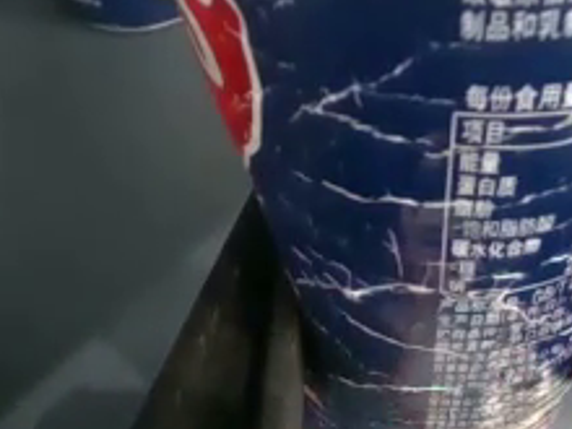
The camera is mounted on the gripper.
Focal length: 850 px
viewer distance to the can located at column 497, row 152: 6.3 centimetres
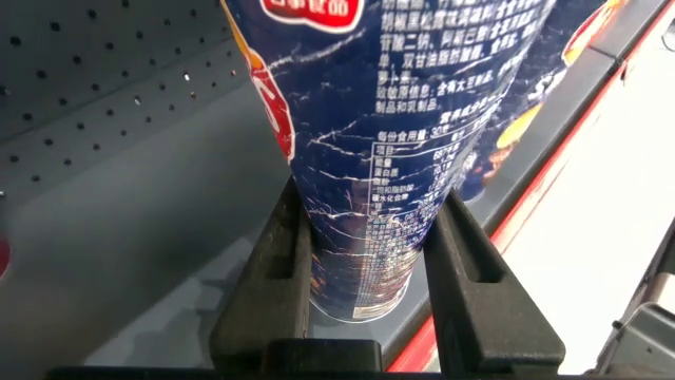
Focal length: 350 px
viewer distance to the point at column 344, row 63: 5.0 centimetres
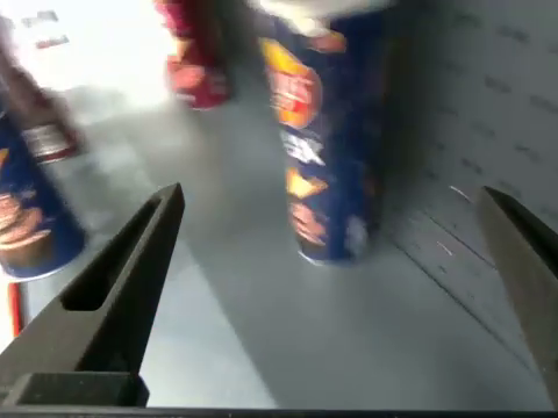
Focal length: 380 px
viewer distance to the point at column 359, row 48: 19.8 centimetres
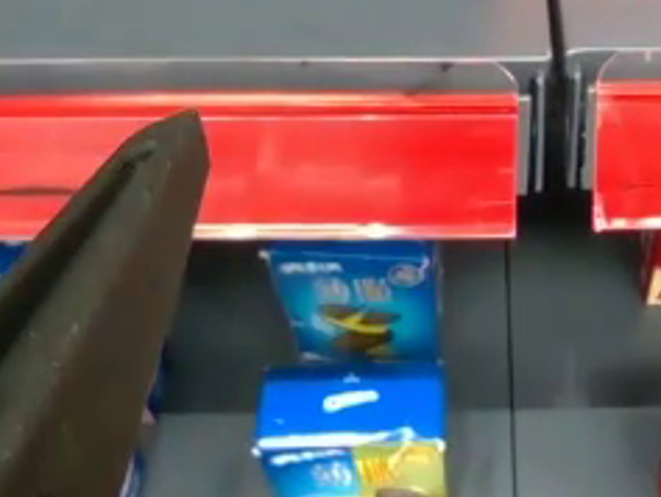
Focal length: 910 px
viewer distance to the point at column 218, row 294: 65.0 centimetres
